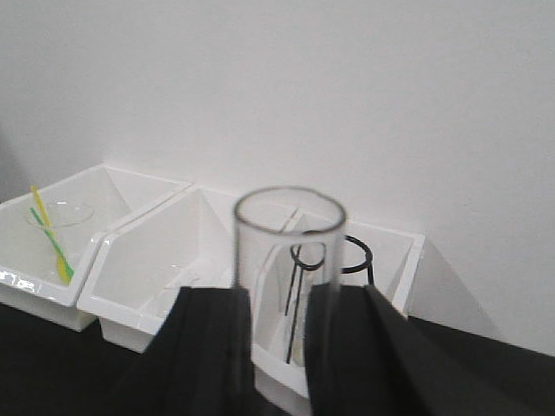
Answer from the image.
When you look at this picture and think about how far things are from the camera, which would you say is nearer, the surface at [102, 413] or the surface at [460, 307]?
The surface at [102, 413].
Estimate the camera's range to the surface at [48, 244].
635mm.
So is the surface at [491, 371] further from the camera than 300mm, would you say?
Yes.
How far away from the viewer does the surface at [16, 16] sit?
709mm.
